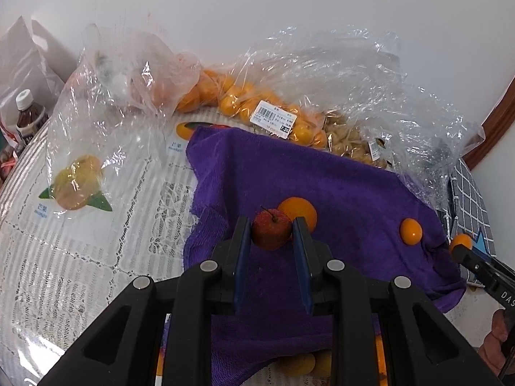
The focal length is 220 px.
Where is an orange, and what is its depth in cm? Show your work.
Location: (295, 207)
Endpoints: (284, 200), (316, 221)
Size in pixels = √((316 - 284)² + (221 - 200)²) = 38 px
Actual size ≈ 3.6 cm
Distance = focal length · actual size / size in pixels = 220 · 3.6 / 38 = 20.8 cm
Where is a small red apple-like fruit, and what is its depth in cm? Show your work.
Location: (271, 225)
Endpoints: (258, 246), (282, 212)
Size in pixels = √((282 - 258)² + (246 - 212)²) = 42 px
Actual size ≈ 2.3 cm
Distance = focal length · actual size / size in pixels = 220 · 2.3 / 42 = 12.0 cm
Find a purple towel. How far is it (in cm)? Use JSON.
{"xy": [243, 171], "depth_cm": 23.3}
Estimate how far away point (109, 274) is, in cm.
12.4
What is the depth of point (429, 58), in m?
0.327
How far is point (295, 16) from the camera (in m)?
0.288
